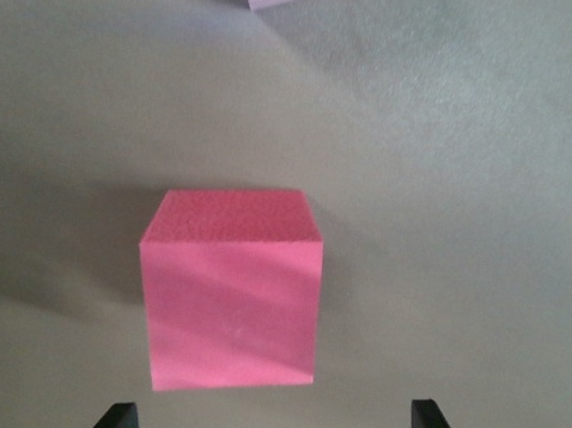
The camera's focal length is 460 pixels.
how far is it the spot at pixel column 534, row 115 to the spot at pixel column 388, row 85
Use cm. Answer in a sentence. The actual distance between the spot at pixel column 534, row 115 and the spot at pixel column 388, row 85 is close to 6.9 centimetres.
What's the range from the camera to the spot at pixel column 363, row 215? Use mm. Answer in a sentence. The z-distance from the camera to the spot at pixel column 363, row 215 is 213 millimetres.
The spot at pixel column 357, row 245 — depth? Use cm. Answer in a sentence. The distance from the camera to the spot at pixel column 357, row 245 is 21.8 centimetres.
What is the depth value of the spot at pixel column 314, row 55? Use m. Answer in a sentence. The depth of the spot at pixel column 314, row 55 is 0.188 metres.
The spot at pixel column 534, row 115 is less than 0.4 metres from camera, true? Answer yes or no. yes
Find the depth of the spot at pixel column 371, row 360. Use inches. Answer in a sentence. In camera coordinates, the spot at pixel column 371, row 360 has a depth of 9.5 inches.
